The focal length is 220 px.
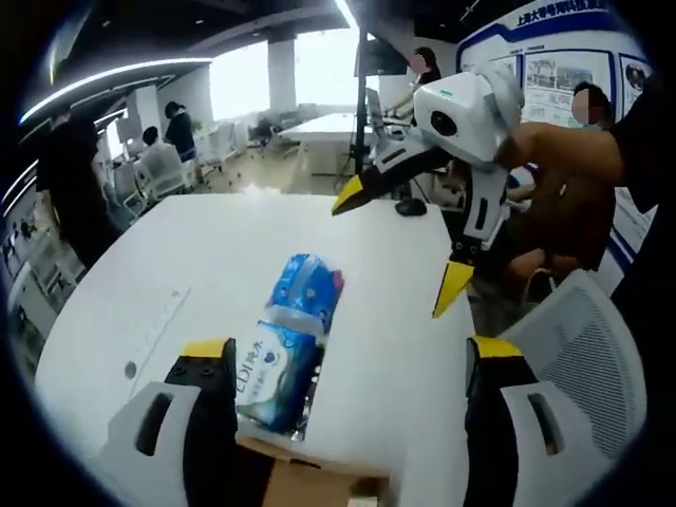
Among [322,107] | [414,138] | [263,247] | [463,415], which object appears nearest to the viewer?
[414,138]

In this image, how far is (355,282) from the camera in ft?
1.39

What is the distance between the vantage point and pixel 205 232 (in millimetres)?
559

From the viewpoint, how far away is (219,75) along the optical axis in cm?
337.5

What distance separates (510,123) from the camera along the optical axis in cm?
11.0

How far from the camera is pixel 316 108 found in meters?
3.82

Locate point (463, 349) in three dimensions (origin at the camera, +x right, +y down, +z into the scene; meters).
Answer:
(0.188, 0.169, 0.299)

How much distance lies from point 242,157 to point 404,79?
344.6 cm

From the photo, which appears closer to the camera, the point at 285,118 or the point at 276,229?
the point at 276,229

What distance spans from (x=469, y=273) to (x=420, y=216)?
49.4 cm

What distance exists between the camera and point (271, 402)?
0.635 feet

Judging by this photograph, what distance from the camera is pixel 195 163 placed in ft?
7.85

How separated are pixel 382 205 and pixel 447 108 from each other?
552mm

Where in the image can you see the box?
(317, 488)

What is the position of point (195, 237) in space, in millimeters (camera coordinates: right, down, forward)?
(-441, -22, 543)

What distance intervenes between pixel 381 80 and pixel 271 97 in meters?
2.34

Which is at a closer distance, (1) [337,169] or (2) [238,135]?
(1) [337,169]

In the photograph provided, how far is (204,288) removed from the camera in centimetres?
39.6
